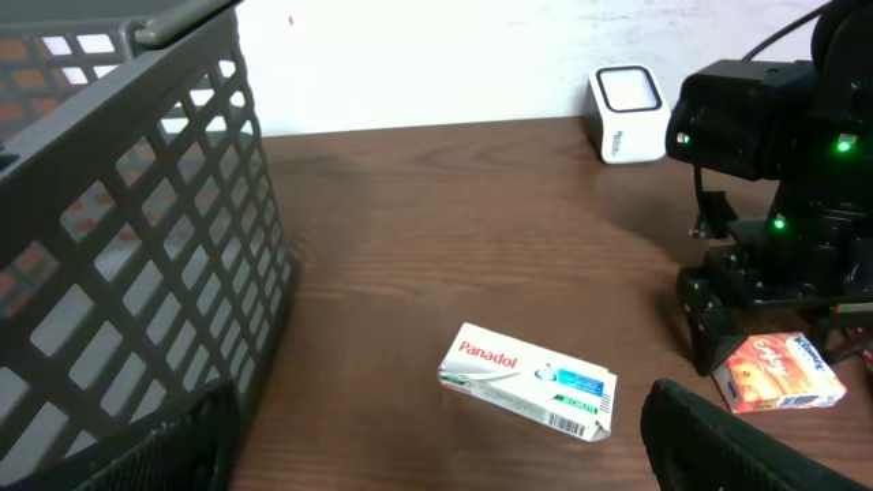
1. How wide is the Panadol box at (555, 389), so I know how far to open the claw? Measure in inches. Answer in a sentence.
Width-wise, the Panadol box at (555, 389) comes in at 2.1 inches.
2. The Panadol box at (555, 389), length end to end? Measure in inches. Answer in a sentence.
The physical length of the Panadol box at (555, 389) comes to roughly 5.0 inches.
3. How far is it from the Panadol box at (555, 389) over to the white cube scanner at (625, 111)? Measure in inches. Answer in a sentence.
In the real scene, the Panadol box at (555, 389) and the white cube scanner at (625, 111) are separated by 14.7 inches, point to point.
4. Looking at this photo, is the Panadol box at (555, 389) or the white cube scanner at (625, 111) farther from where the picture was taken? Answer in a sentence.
When the Panadol box at (555, 389) and the white cube scanner at (625, 111) are compared by camera distance, the farther is the white cube scanner.
